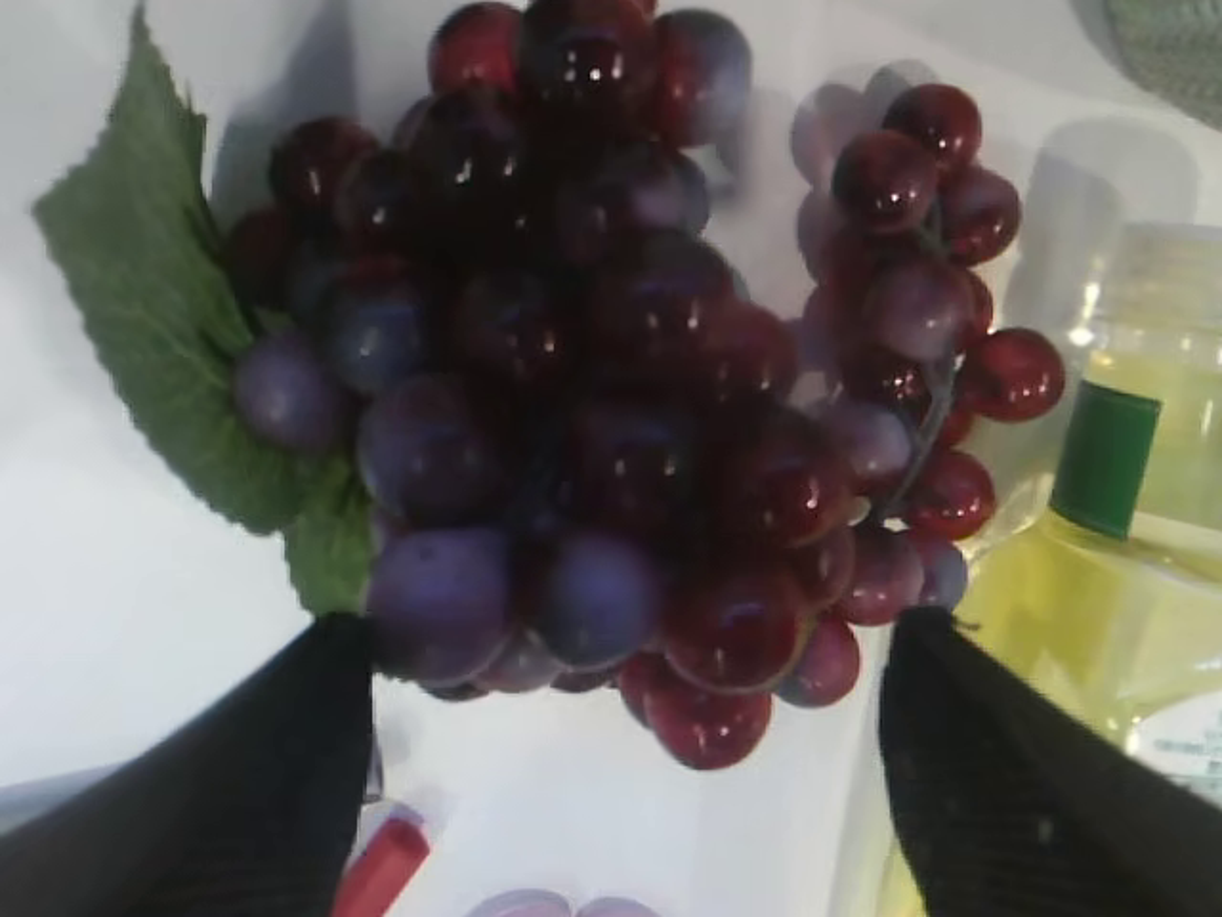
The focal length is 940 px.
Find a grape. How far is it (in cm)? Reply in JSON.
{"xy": [440, 583], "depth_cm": 10.9}
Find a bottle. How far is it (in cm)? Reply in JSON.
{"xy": [1096, 602], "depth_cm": 17.6}
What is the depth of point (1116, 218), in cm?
20.5
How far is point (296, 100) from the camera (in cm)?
17.0
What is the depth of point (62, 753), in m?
0.191
